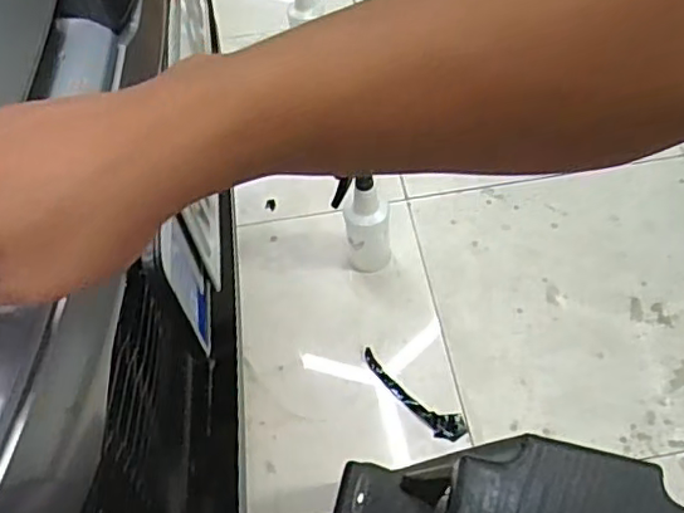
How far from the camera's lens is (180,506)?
0.591m

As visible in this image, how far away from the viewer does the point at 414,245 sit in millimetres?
1391

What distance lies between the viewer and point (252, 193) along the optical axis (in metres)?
1.458

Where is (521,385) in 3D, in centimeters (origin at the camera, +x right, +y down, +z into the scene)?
(31.4, 22.6, 123.9)

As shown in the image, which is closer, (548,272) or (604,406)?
(604,406)

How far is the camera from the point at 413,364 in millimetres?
1277

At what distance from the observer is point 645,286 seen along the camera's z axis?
4.399 feet

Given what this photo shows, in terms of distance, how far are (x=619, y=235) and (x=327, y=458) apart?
0.712 metres

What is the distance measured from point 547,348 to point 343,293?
390 mm

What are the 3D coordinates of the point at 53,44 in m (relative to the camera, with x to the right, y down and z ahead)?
(-0.179, -0.131, 0.439)

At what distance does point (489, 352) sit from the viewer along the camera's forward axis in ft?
4.223

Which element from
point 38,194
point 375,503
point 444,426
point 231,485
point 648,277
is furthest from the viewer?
point 648,277

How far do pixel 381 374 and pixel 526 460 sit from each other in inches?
20.45

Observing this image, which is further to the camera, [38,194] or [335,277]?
[335,277]

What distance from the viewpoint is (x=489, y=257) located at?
1386mm

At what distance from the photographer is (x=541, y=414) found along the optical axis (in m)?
1.187

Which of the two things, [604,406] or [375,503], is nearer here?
[375,503]

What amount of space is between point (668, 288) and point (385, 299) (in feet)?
1.747

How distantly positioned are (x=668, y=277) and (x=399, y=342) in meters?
0.533

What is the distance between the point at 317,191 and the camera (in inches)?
57.48

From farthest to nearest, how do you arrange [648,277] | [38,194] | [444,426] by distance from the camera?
[648,277] > [444,426] > [38,194]

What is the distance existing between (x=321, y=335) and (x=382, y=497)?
407mm

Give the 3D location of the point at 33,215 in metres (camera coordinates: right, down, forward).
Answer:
(-0.105, -0.014, 0.242)
